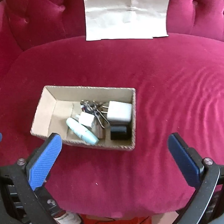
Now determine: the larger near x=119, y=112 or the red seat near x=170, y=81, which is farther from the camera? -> the red seat
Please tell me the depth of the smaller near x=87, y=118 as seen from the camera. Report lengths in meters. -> 0.28 meters
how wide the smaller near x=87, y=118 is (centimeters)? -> 4 centimeters
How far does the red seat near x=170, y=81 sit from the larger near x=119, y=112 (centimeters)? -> 17 centimeters
